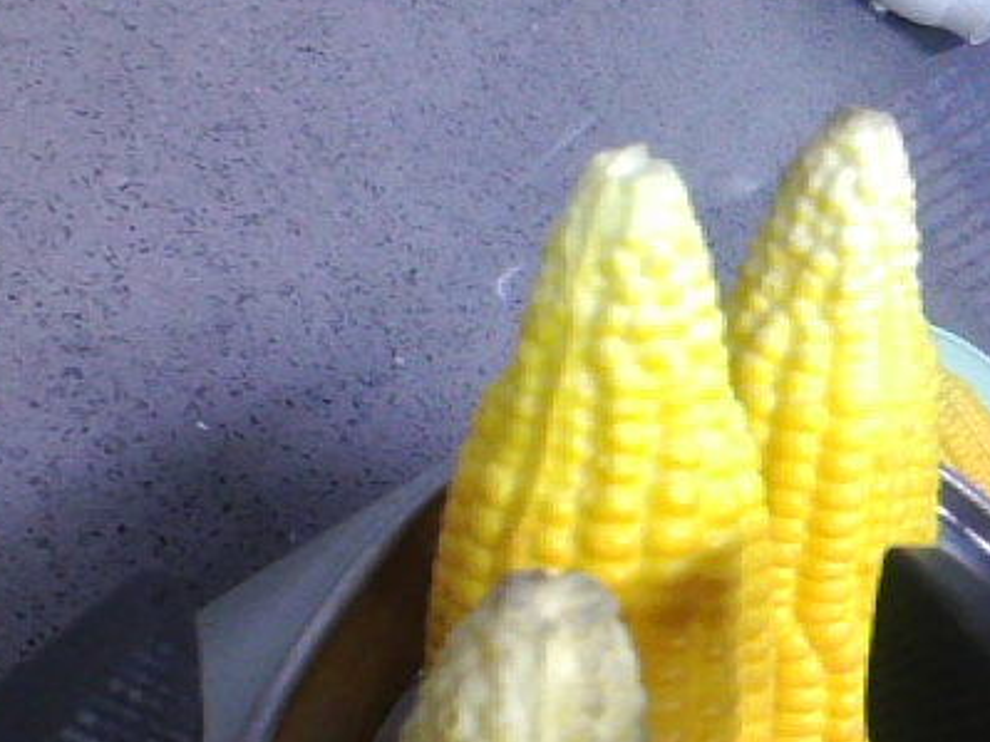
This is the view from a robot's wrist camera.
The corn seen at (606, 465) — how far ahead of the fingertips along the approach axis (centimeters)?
2.1 cm along the approach axis.
